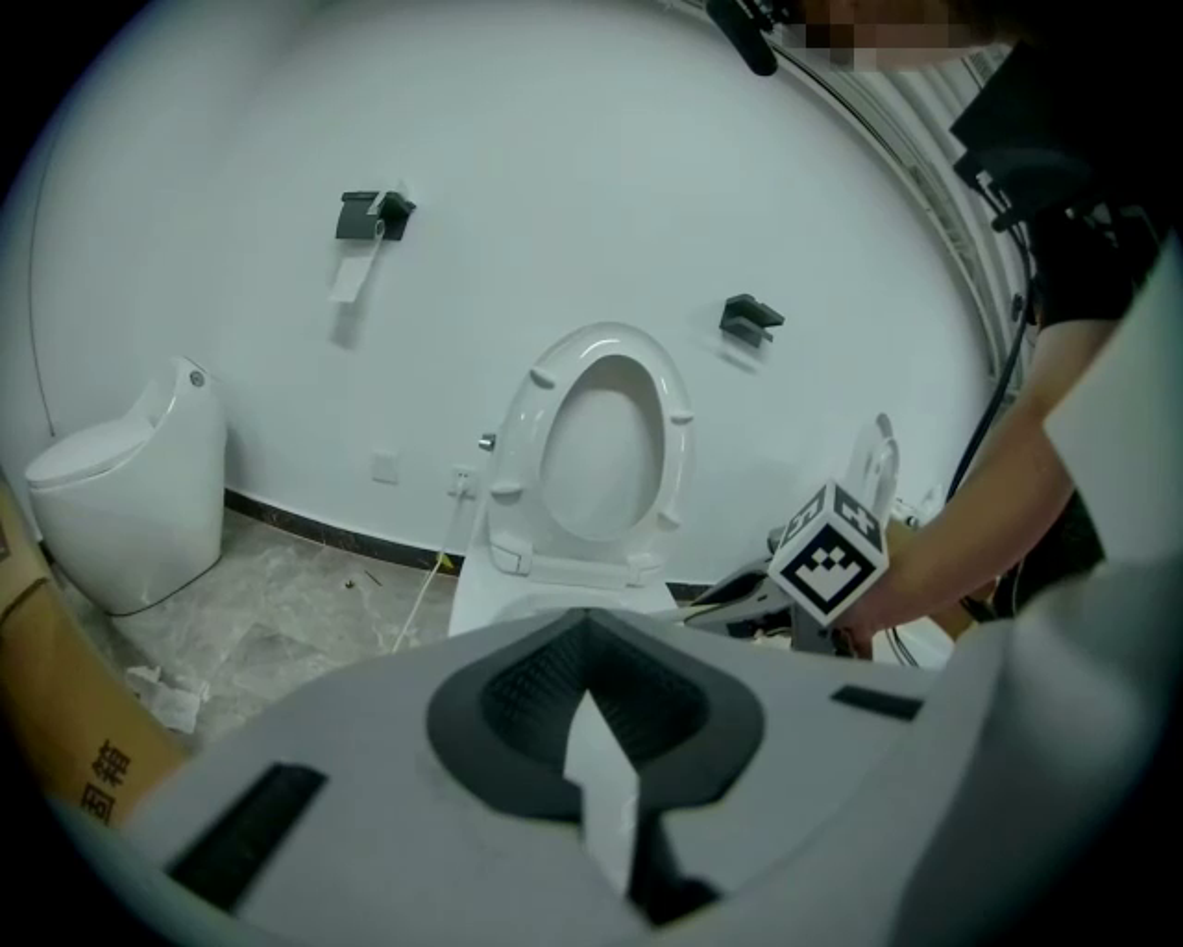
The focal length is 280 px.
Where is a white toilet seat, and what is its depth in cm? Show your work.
Location: (531, 544)
Endpoints: (566, 583), (622, 324)
Size in the image = sqrt((622 - 566)**2 + (583 - 324)**2) = 265 px
True size ~ 45.7 cm
Depth = focal length * true size / size in the image = 280 * 45.7 / 265 = 48.3 cm
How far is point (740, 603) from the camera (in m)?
0.224
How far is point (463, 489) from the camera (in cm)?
80.1
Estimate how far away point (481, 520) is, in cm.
47.6
